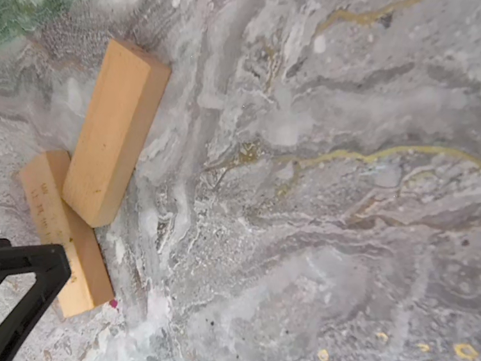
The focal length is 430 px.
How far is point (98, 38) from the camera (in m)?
0.200
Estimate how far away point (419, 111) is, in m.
0.132
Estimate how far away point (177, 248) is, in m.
0.190
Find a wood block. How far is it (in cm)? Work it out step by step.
Pixel: (132, 77)
Opposite edges: (85, 221), (142, 51)
Apparent span = √((142 - 85)² + (221 - 51)²) = 179 px
Real span ≈ 7.6 cm
Distance = focal length × real span / apparent span = 430 × 7.6 / 179 = 18.3 cm
